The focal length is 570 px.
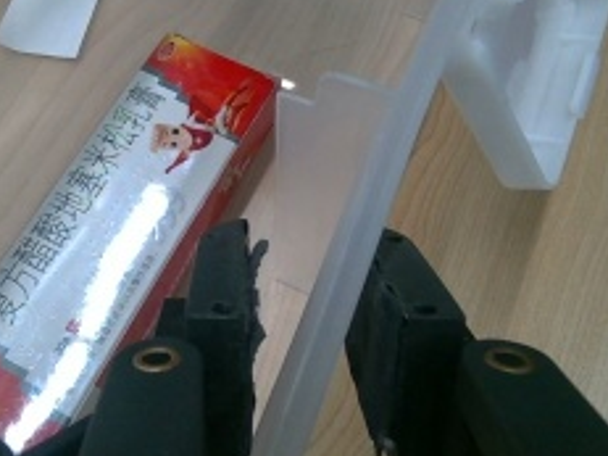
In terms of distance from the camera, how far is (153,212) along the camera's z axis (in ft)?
0.542

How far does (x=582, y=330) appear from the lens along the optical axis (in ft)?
0.615

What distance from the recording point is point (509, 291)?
0.625 ft

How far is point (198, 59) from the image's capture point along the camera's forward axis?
18.5 centimetres

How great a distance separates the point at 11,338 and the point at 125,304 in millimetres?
32

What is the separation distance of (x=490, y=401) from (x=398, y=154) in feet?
0.127

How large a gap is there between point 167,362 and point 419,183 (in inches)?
5.76

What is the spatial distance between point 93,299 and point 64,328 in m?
0.011

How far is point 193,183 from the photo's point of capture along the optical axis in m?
0.171

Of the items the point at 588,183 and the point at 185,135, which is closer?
the point at 185,135

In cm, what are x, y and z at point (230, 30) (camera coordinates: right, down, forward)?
(-2.9, -7.7, 22.3)

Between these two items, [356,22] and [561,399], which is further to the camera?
[356,22]

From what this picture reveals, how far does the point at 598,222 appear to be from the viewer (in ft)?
0.669

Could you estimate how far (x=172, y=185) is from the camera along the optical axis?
169 millimetres

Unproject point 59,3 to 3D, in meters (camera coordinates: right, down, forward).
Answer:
(-0.099, -0.090, 0.222)

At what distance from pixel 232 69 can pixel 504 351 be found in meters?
0.137

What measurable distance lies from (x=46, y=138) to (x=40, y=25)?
0.176 ft

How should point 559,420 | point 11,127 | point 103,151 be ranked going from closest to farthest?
point 559,420 < point 103,151 < point 11,127

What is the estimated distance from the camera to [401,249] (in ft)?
0.311

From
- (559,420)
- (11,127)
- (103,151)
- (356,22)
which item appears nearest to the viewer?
(559,420)

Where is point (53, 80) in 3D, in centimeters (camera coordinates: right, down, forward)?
(-9.4, -5.6, 20.7)

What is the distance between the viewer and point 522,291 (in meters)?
0.191

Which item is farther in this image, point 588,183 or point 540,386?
point 588,183
